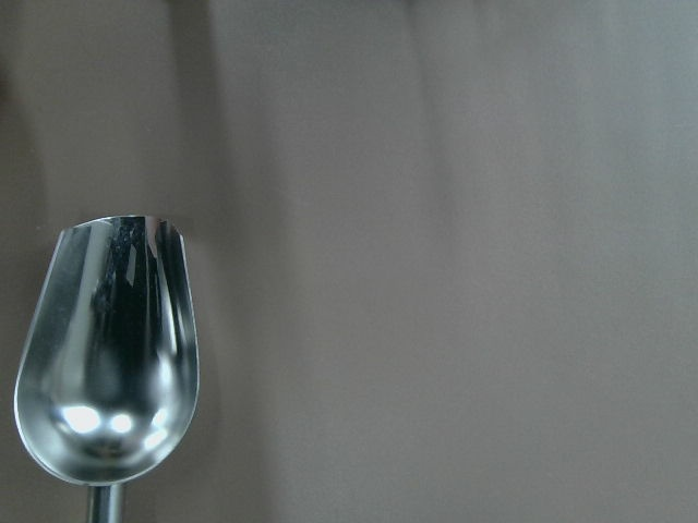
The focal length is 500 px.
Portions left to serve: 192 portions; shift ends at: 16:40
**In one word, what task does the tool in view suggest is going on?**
Scooping

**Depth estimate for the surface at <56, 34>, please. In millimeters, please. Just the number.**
305

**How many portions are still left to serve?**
192 portions

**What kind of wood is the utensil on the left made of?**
None; it's shiny metal.

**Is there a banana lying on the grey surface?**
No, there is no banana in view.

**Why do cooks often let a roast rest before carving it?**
Resting helps the meat keep its juices when it is cut.

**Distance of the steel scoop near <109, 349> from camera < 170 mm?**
Nope.

